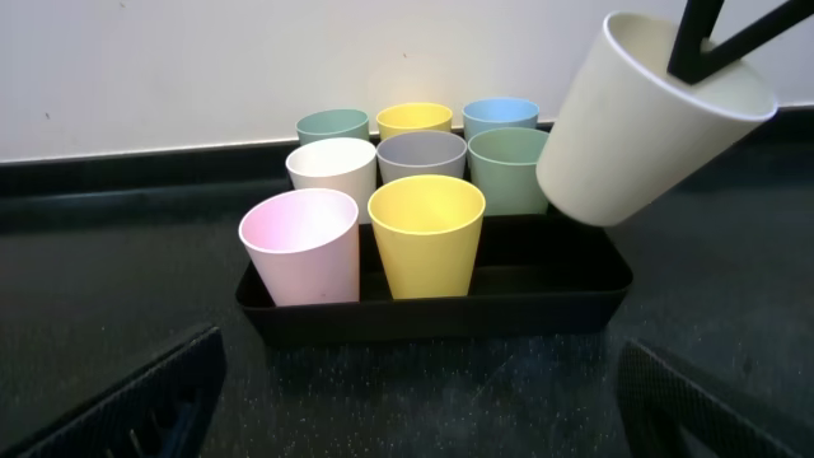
<question>What width must the gripper clear to close on the yellow cup at (x=425, y=208)? Answer in cm. Spell it out.</question>
<answer>six centimetres</answer>
<question>Find the true width of the pink cup at (x=298, y=233). Answer in cm. Spell it out.</question>
<answer>seven centimetres</answer>
<question>How far off is the black tray at (x=552, y=277) from the green cup at (x=506, y=146)? Answer in cm. Spell it out.</question>
<answer>twelve centimetres</answer>
<question>How far does the camera sit from the yellow cup at (x=425, y=208)? Answer in cm. Spell it out.</question>
<answer>thirty centimetres</answer>
<question>distance from camera to the green cup at (x=506, y=146)? Answer in cm. Spell it out.</question>
<answer>thirty-six centimetres</answer>
